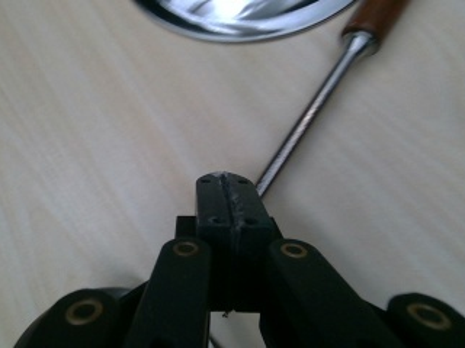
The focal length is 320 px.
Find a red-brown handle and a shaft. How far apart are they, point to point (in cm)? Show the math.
Red-brown handle: pixel (364, 21), depth ≈ 13.4 cm
Shaft: pixel (361, 39), depth ≈ 13.5 cm
Difference in the image plane ≈ 0.8 cm
Depth difference = 13.5 - 13.4 = 0.1 cm
Distance = √(difference in the image plane² + depth difference²) = √(0.8² + 0.1²) = 0.8 cm
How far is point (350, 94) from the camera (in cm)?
13.6
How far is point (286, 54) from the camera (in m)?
0.146
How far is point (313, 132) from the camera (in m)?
0.135
